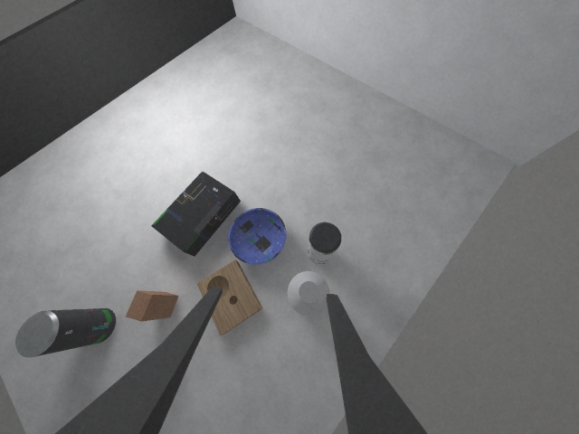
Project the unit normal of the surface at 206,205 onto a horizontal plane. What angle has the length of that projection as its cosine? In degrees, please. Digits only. 90
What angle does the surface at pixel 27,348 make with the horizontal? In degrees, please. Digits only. 0
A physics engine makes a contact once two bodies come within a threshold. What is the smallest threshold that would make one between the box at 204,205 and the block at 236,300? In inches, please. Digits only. 2.5
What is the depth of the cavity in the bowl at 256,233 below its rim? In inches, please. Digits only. 1.3
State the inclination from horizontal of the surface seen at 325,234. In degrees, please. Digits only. 0
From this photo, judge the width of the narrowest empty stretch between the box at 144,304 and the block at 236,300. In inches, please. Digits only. 2.0
